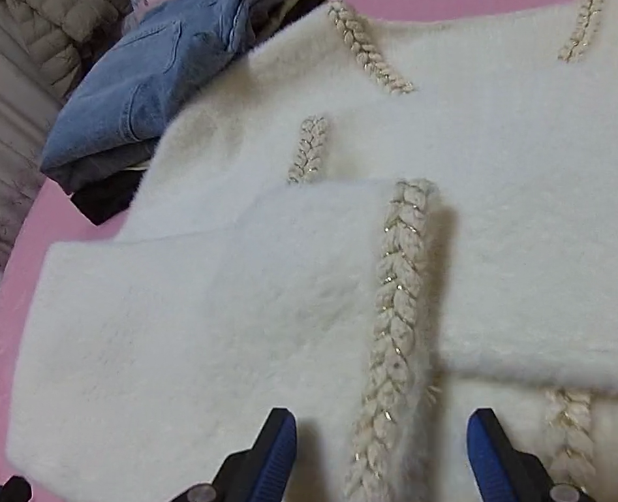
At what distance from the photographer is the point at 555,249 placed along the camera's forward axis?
116mm

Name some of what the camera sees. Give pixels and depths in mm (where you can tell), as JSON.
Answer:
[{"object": "padded jacket", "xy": [47, 14]}, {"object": "braided cuff", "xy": [393, 360], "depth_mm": 117}, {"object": "fluffy white cardigan", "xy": [609, 203], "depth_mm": 114}]

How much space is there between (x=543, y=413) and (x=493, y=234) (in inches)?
2.59

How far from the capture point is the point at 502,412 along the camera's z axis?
3.95 inches

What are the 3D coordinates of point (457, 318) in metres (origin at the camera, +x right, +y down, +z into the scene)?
(0.047, 0.021, 0.121)

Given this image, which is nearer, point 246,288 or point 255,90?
point 246,288

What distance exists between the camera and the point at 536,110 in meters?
0.16

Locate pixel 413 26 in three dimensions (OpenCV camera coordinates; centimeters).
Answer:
(6.4, -16.1, 24.4)

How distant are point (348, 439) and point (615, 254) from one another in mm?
106

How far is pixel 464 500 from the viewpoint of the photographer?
91mm

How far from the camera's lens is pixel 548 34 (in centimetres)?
18.4

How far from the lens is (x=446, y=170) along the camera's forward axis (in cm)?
16.5

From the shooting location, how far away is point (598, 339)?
95mm

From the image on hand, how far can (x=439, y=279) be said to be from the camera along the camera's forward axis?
133mm

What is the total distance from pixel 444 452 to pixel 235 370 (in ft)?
0.29

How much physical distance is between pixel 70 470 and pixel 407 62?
0.32 metres

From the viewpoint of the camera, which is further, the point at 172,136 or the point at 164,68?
the point at 164,68

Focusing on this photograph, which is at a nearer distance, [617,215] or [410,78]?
[617,215]
